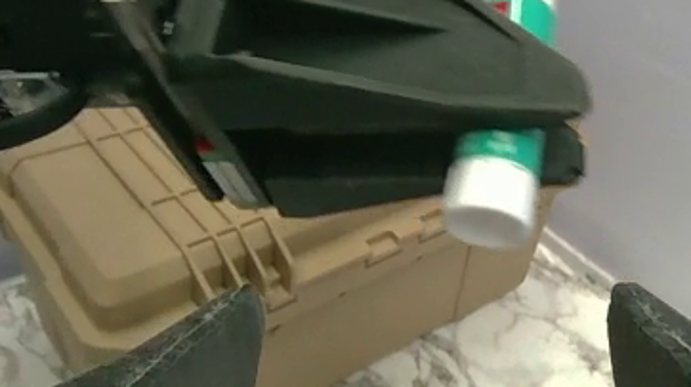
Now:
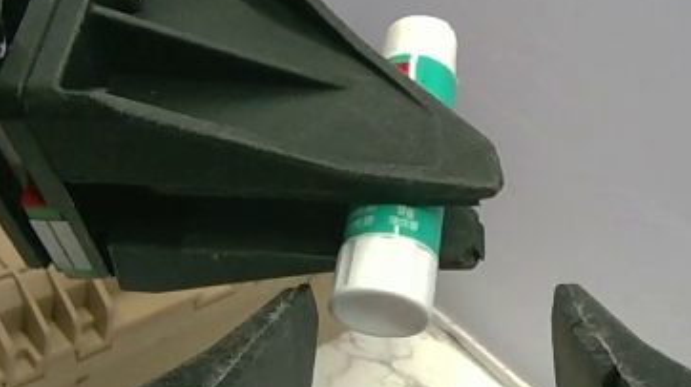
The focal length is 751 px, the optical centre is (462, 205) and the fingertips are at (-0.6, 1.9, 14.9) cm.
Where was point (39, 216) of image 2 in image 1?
[209, 158]
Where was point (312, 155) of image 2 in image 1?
[417, 93]
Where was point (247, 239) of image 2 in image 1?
[372, 168]
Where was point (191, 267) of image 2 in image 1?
[331, 194]
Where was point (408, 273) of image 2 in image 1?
[507, 191]
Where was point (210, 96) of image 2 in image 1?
[333, 49]
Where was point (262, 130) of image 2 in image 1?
[376, 75]
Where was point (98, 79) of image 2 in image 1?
[243, 43]
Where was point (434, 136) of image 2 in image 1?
[524, 66]
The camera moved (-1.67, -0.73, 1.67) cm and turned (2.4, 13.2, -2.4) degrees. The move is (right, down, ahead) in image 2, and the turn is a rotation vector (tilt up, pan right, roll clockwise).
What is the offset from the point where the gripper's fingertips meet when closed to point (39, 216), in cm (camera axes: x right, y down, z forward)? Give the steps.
In image 1: (209, 158)
Lens distortion: too large to triangulate
Depth by eye: about 14.3 cm
Right of the camera = (x - centre x) * depth / focal length = (39 - 462) * 14.3 / 751 = -8.1 cm
Down from the camera = (y - centre y) * depth / focal length = (216 - 205) * 14.3 / 751 = 0.2 cm
From the fingertips = (right, down, depth) - fingertips = (-8.1, 0.2, 14.3) - (-0.6, 1.9, 14.9) = (-7.5, -1.7, -0.6) cm
Would the fingertips close on that exact spot? no
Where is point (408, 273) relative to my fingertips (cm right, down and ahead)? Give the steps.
In image 1: (507, 191)
Lens distortion: small
Corrected for the turn = (507, 191) rotated by (-2.4, -13.2, 2.4) degrees = (333, 221)
Shift in x = 333 - 408 = -75 px
Pixels from centre = 333 - 462 = -129 px
Depth = (focal length * move right - pixels from centre * move ahead) / shift = (751 * (-1.67) - (-129) * 1.67) / (-75) = (-1254.17 - (-215.43)) / (-75) = -1038.74 / (-75) = 13.8 cm
Right of the camera = (x - centre x) * depth / focal length = (408 - 462) * 13.8 / 751 = -1.0 cm
Down from the camera = (y - centre y) * depth / focal length = (273 - 205) * 13.8 / 751 = 1.2 cm
From the fingertips = (right, down, depth) - fingertips = (-1.0, 1.2, 13.8) - (-0.6, 1.9, 14.9) = (-0.4, -0.7, -1.1) cm
Would the fingertips close on that exact spot? maybe
